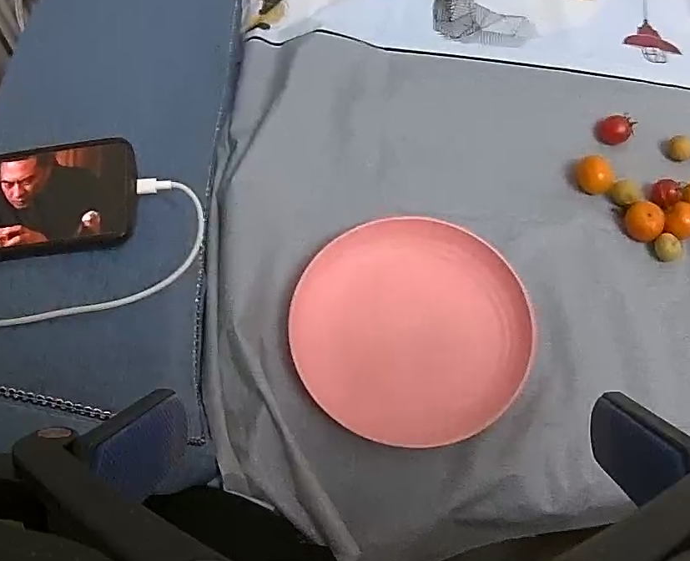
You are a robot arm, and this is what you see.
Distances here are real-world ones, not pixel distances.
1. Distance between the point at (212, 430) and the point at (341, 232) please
20.7 cm
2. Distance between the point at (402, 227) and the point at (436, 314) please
8.1 cm
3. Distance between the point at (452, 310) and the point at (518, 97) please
26.2 cm
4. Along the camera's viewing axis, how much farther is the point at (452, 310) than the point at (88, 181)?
13.6 cm
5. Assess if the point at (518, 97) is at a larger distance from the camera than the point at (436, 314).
Yes
